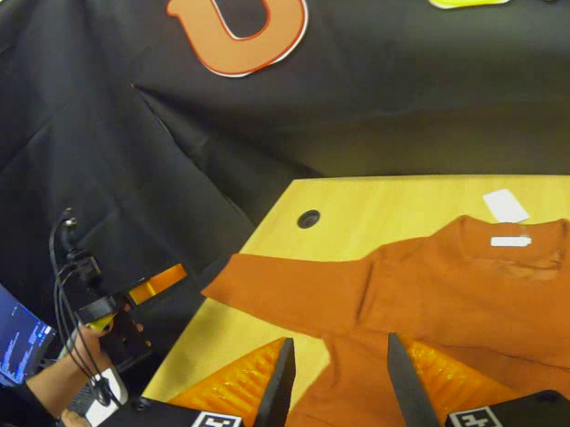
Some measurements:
<question>What distance is the garment at (483, 304) from the camera at?</question>
<answer>28.5 cm</answer>
<question>From the point at (285, 271), how far is the garment at (483, 304)?</question>
<answer>35.7 cm</answer>
<question>Give the depth of the point at (549, 171) relative to the camera.</question>
<answer>36.0 cm</answer>
<question>am i right that the point at (396, 317) is further from camera than the point at (337, 247)</question>
<answer>no</answer>
<question>If I'm looking through this camera, how far away is the point at (395, 62)?</question>
<answer>37.1 cm</answer>
<question>I want to know how far the point at (439, 409) is from the camera.</question>
<answer>6.6 cm</answer>
<question>Am I right that the point at (119, 173) is closer to the camera than the point at (285, 271), or not?</question>
<answer>no</answer>
